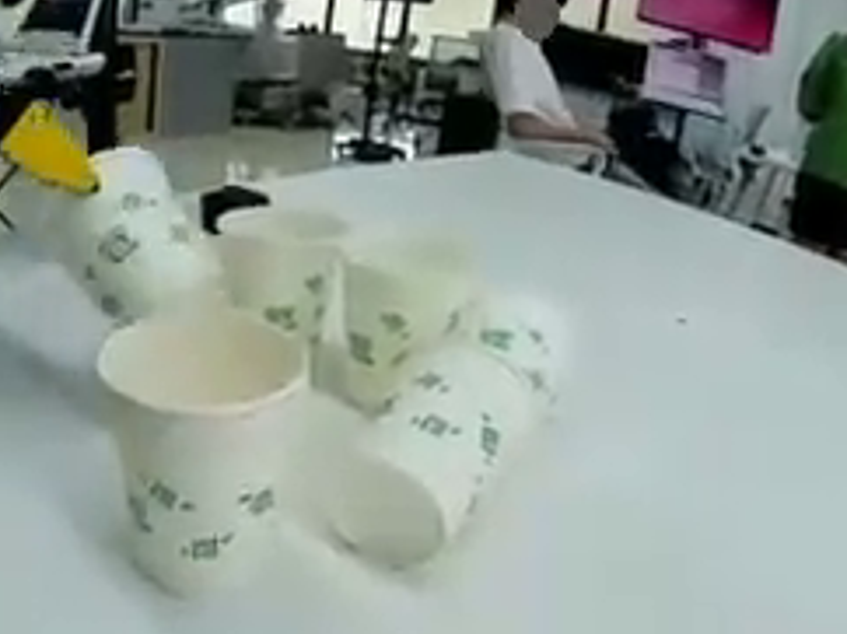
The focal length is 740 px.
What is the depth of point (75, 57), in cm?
52.8
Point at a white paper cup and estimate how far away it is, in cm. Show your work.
Pixel: (208, 380)
Opposite edges: (194, 313), (239, 579)
Size in pixels = sqrt((239 - 194)**2 + (579 - 313)**2) = 270 px
Physical size ~ 10.4 cm
Distance = focal length * physical size / size in pixels = 740 * 10.4 / 270 = 28.5 cm
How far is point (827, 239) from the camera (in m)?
2.08
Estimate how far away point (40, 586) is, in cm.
26.0
